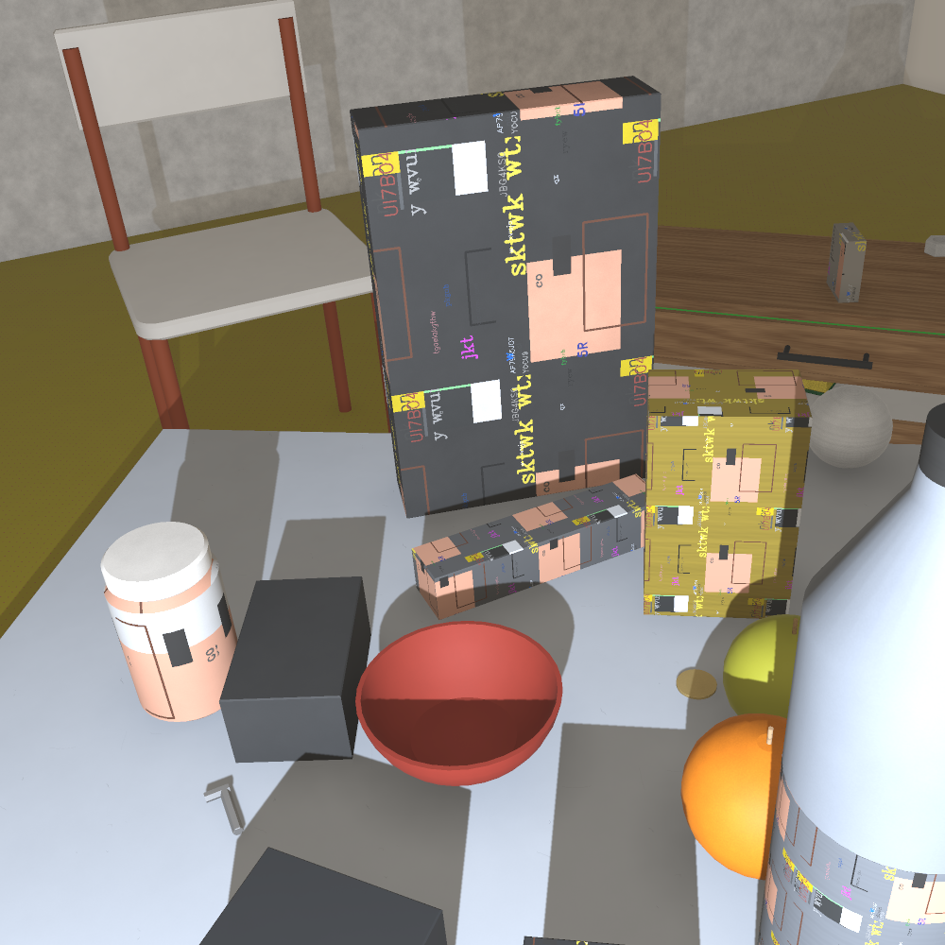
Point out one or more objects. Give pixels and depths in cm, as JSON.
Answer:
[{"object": "coin", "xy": [696, 684], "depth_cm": 66.1}, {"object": "hex key", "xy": [228, 806], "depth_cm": 60.1}]

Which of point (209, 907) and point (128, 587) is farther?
point (128, 587)

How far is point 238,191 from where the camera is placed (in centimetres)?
351.2

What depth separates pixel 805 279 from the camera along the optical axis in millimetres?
1589

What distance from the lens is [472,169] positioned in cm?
70.1

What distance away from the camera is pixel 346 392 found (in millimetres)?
2318

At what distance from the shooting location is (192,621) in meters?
0.624

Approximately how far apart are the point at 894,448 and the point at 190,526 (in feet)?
1.893

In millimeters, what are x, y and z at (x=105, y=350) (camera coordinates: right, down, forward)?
(-948, -316, 2709)

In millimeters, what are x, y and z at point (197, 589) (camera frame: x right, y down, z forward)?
(-163, 69, 623)

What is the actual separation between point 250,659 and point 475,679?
0.141 m

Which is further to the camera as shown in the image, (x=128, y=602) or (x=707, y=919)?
(x=128, y=602)

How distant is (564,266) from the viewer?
2.463ft

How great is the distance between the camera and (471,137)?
68.9 centimetres

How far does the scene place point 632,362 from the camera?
0.803 metres

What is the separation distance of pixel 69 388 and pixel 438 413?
78.35 inches

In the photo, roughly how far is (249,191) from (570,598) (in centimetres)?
308.1

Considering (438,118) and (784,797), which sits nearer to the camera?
(784,797)
